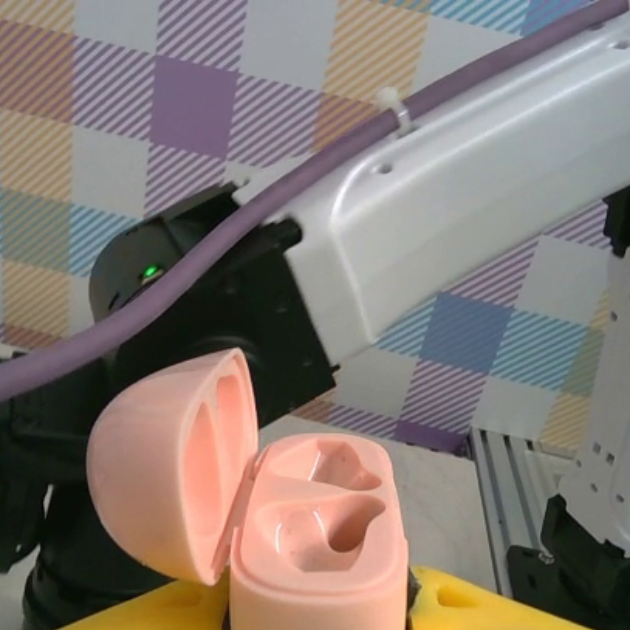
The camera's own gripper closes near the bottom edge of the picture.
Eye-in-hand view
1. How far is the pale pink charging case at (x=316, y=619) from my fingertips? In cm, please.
approximately 3.4 cm
